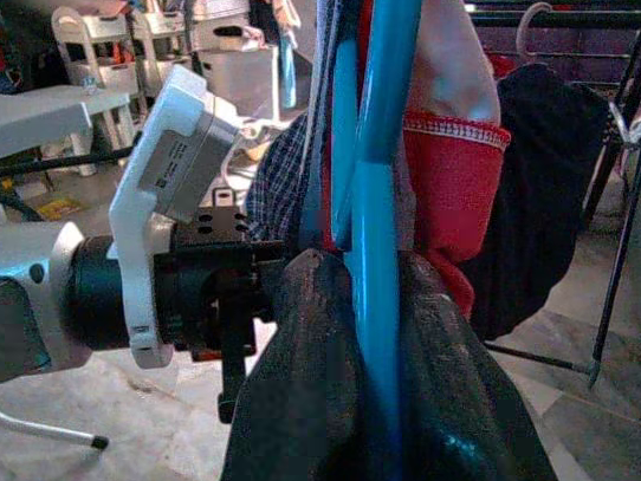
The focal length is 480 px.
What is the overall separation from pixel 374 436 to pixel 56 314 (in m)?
0.168

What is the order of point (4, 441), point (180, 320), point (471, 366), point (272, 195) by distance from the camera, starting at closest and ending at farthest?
point (471, 366) < point (180, 320) < point (272, 195) < point (4, 441)

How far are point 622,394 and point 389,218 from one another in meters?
1.080

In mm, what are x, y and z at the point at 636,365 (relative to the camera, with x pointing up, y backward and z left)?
(-259, -968, -653)

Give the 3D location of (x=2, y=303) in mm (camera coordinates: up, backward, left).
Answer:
(-24, -178, 119)

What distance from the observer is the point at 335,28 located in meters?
0.097

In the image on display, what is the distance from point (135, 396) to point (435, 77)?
3.390 feet

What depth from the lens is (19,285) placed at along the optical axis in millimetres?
181

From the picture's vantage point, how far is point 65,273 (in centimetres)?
19.2

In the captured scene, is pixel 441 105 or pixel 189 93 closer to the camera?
pixel 441 105

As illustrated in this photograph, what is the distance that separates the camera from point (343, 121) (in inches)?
3.53

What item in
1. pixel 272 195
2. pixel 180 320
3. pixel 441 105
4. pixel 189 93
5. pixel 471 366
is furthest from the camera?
pixel 272 195

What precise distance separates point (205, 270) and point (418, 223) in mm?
106

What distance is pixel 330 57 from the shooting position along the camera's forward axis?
3.82 inches

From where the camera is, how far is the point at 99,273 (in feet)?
0.637

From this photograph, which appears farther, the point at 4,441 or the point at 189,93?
the point at 4,441

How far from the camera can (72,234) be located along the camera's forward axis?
205mm

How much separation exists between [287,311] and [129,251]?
0.419ft

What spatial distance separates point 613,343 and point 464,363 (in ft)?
3.773

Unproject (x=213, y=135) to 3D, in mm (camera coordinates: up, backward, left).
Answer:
(36, -165, 37)

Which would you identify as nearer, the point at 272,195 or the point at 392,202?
the point at 392,202

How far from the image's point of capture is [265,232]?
0.646 metres

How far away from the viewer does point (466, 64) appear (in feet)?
0.394
